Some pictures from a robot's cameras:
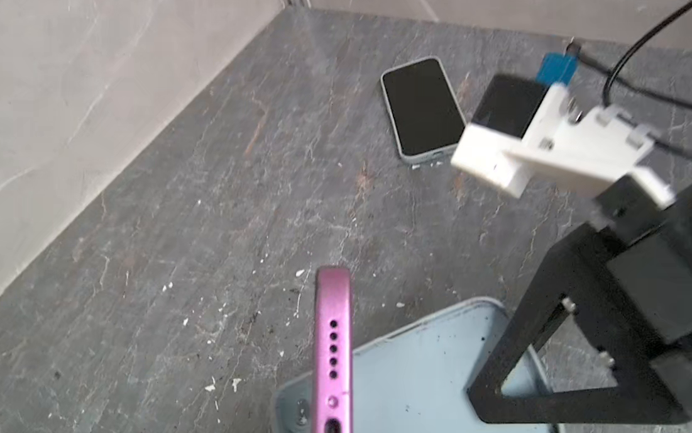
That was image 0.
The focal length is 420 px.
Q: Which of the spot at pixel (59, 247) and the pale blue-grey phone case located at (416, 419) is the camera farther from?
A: The spot at pixel (59, 247) is farther.
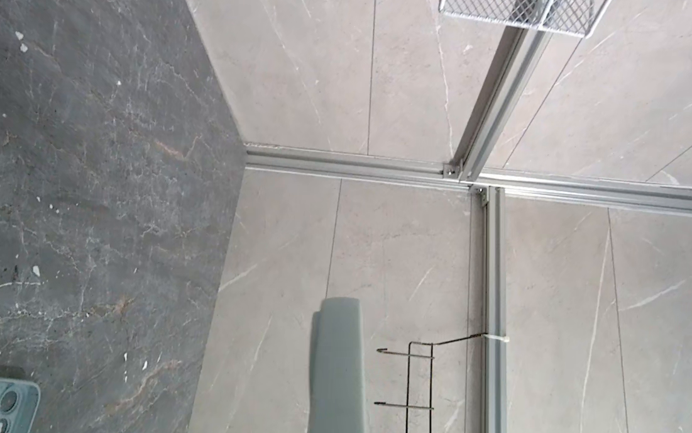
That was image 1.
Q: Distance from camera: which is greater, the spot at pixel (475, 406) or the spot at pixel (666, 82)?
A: I think the spot at pixel (475, 406).
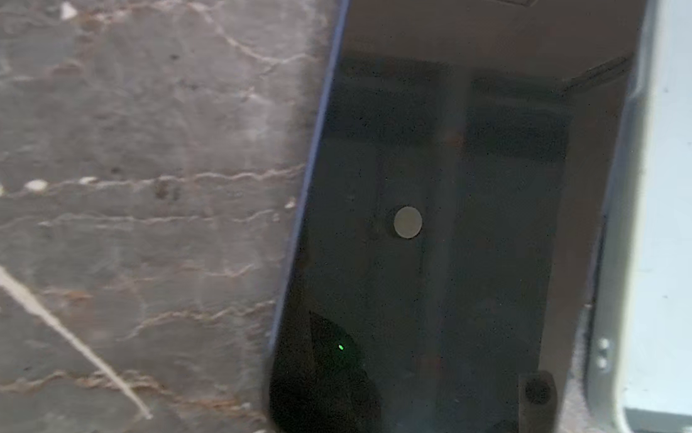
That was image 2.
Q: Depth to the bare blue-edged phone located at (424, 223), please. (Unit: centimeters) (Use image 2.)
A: Depth: 9.6 centimetres.
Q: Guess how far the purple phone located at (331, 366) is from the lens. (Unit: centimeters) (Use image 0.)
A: 8.2 centimetres from the camera.
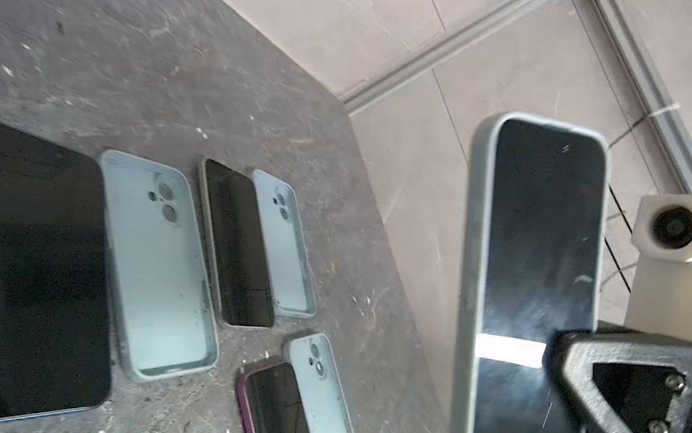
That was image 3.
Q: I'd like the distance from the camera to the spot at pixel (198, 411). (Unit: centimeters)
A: The camera is 28.1 centimetres from the spot at pixel (198, 411).
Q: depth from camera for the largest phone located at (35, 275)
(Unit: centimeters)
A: Close to 21.7 centimetres.
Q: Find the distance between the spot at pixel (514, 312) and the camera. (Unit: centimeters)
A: Estimated at 16.2 centimetres.
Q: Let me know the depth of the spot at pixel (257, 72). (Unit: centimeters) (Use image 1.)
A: The camera is 65.2 centimetres from the spot at pixel (257, 72).
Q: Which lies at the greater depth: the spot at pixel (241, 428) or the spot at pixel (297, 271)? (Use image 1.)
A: The spot at pixel (297, 271) is more distant.
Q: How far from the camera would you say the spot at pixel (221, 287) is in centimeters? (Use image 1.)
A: Around 76.4 centimetres.
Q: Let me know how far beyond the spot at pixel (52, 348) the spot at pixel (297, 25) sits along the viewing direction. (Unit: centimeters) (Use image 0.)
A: The spot at pixel (297, 25) is farther by 26.7 centimetres.
